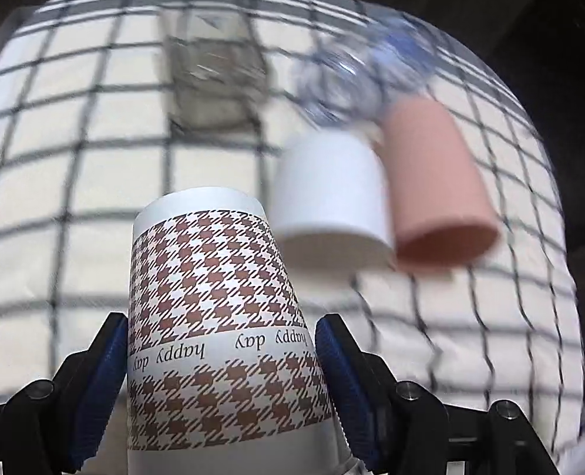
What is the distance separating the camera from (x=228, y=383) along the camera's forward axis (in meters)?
0.080

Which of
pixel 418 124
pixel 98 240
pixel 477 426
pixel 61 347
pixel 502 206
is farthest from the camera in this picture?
pixel 502 206

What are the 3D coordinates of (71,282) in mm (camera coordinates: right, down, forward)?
(-119, 26, 169)

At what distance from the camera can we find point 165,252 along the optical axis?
10.0cm

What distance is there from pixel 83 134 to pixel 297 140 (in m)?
0.141

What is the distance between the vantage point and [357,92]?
22.5 cm

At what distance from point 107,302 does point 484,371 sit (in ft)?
0.846

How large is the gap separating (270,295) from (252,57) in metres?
0.168

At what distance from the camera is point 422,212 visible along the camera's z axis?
0.186 m

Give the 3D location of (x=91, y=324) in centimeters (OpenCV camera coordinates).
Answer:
(-10.4, 4.8, 16.5)

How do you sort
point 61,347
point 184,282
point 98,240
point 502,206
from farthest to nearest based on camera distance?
point 502,206 → point 98,240 → point 61,347 → point 184,282

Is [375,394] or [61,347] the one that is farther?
[61,347]

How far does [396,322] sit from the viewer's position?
0.220 metres

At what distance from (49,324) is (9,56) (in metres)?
0.237

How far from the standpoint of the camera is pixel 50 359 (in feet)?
0.494

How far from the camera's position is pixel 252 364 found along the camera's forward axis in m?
0.083

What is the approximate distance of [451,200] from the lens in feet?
0.598

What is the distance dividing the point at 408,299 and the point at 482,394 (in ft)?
0.323

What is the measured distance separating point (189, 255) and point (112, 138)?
0.512 ft

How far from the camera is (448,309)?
23.6cm

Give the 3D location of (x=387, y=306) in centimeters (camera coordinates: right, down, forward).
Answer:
(6.2, 4.4, 22.2)

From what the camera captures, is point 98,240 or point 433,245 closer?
point 98,240

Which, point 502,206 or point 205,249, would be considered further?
point 502,206
